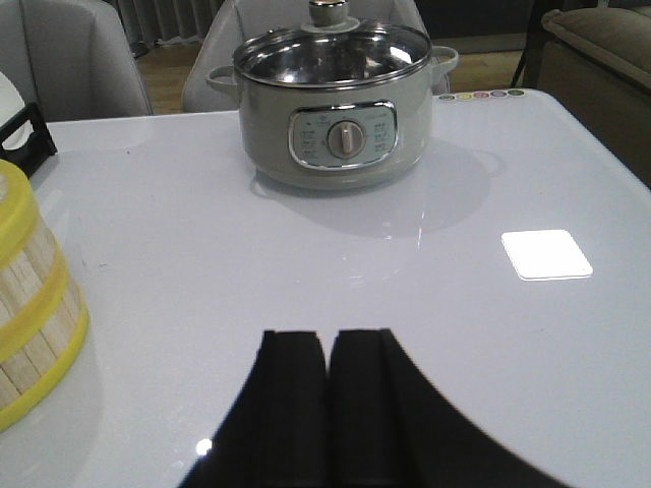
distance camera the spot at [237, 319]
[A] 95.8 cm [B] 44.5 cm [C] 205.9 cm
[B] 44.5 cm

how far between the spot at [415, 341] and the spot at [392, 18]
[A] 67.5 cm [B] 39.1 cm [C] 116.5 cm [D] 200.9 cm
[A] 67.5 cm

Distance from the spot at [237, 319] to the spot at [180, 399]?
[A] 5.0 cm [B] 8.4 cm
[B] 8.4 cm

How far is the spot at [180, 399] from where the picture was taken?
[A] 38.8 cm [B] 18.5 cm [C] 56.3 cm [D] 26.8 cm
[A] 38.8 cm

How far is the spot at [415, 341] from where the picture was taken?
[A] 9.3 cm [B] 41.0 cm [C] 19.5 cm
[B] 41.0 cm

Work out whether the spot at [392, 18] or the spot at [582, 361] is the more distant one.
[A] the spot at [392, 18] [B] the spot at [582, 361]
[A] the spot at [392, 18]

